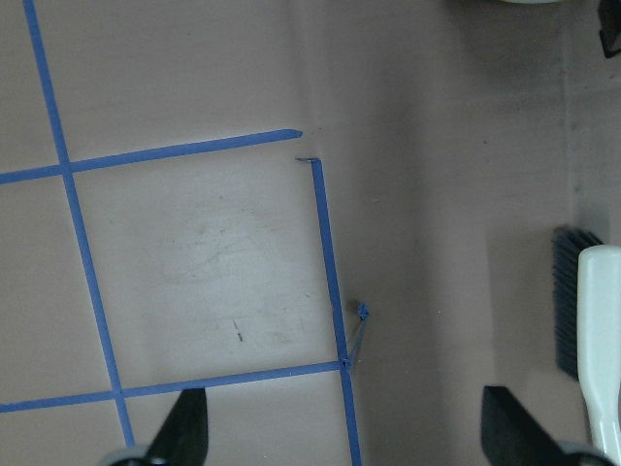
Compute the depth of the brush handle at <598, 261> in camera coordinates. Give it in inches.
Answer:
15.2 in
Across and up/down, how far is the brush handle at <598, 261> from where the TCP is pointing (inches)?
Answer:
9.1 in to the right and 0.3 in up
